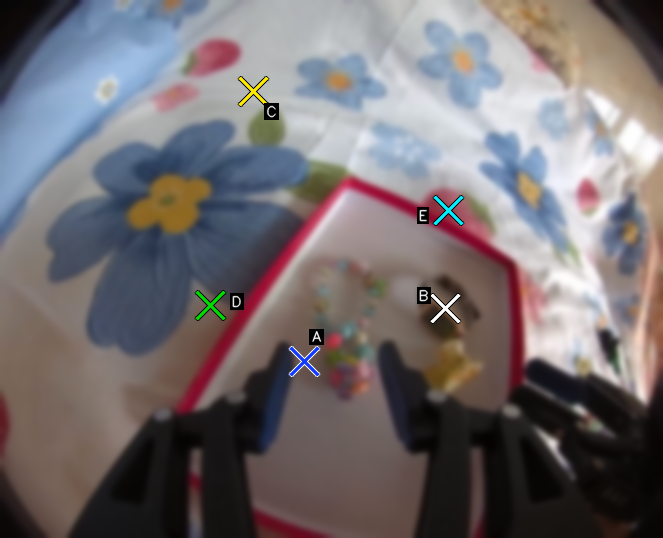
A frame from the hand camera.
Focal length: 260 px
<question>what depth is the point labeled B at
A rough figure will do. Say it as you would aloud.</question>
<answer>one hundred eighty-four millimetres</answer>
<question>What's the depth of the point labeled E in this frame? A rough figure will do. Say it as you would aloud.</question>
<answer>two hundred ninety-five millimetres</answer>
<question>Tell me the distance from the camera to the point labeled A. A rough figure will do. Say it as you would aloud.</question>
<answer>one hundred sixty-four millimetres</answer>
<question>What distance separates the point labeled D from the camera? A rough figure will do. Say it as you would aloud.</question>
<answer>one hundred sixty millimetres</answer>
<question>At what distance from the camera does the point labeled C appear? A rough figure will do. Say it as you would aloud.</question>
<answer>two hundred eighty-nine millimetres</answer>
